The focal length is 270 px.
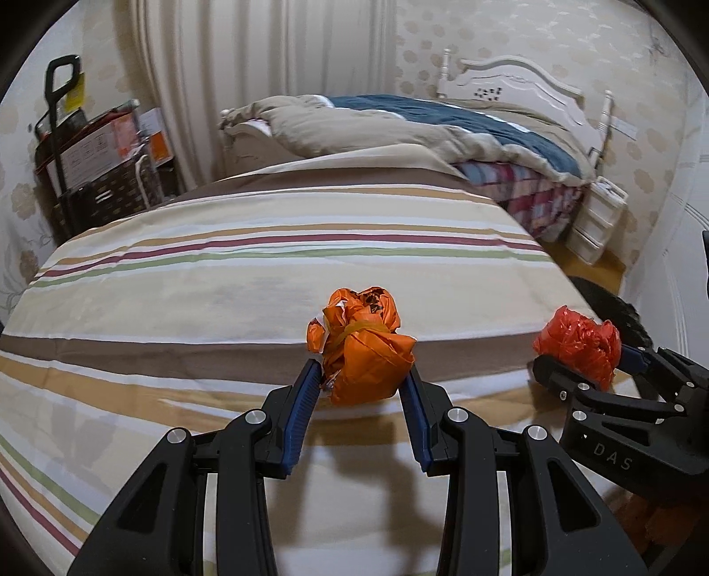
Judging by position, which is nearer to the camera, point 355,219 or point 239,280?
point 239,280

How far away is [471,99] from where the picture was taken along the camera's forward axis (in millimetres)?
1603

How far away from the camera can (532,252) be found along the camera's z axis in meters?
0.252

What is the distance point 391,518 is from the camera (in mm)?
97

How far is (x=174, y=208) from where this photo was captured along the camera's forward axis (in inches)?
11.81

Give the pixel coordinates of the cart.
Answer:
(95, 173)

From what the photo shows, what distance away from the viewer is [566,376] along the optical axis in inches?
4.39

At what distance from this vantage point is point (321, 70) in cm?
152.6

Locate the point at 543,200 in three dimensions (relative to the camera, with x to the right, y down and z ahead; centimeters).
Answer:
(77.3, -40.1, 87.3)

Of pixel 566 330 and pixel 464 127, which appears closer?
pixel 566 330

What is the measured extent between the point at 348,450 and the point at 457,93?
276.7 cm

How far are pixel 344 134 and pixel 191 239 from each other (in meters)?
0.371

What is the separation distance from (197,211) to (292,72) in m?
1.815

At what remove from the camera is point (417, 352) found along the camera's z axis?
0.545 feet

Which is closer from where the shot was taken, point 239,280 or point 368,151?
point 239,280

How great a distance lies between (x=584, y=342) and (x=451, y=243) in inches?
6.47

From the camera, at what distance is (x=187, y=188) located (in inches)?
58.28

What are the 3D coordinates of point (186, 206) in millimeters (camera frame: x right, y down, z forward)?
(-229, -124, 302)
